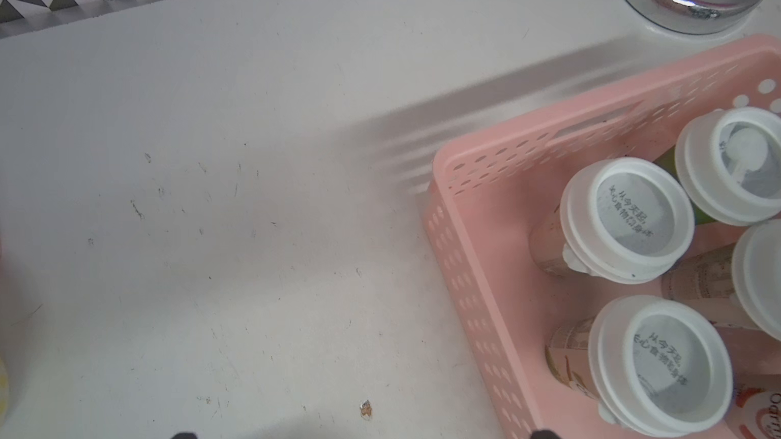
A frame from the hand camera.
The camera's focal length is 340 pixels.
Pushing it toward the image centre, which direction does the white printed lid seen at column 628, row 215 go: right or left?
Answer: left
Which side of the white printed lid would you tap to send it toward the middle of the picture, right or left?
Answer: right
